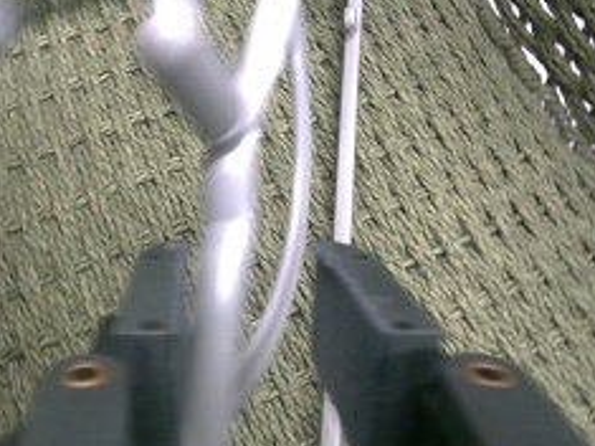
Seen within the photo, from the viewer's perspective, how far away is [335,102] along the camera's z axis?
24.7cm

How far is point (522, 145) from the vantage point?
253mm

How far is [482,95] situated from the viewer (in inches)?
10.27

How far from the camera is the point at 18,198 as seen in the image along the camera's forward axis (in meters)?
0.211

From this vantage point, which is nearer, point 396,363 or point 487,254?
point 396,363

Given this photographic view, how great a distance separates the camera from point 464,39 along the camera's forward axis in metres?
0.271

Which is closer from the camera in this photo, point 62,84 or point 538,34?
point 62,84

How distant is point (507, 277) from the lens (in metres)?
0.230

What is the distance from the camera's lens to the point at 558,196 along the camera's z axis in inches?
9.71

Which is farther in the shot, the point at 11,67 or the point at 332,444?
the point at 11,67

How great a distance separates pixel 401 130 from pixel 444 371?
0.184 metres

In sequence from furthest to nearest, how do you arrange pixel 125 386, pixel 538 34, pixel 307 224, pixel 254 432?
pixel 538 34
pixel 307 224
pixel 254 432
pixel 125 386

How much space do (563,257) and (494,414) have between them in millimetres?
189

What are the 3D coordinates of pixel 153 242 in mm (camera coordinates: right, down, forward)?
(-58, 7, 212)

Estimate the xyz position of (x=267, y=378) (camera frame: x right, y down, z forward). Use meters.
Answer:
(-0.012, 0.059, 0.206)

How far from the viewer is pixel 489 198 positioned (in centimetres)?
24.2

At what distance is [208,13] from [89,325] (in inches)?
5.95

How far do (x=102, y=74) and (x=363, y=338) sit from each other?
0.655ft

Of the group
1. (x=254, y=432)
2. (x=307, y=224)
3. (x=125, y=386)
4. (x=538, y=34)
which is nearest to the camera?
(x=125, y=386)

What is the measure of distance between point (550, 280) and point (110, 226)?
6.88 inches

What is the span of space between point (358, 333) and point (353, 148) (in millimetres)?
162

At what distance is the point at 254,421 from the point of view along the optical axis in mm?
199

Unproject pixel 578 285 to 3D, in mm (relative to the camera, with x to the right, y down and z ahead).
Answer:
(108, 25, 233)
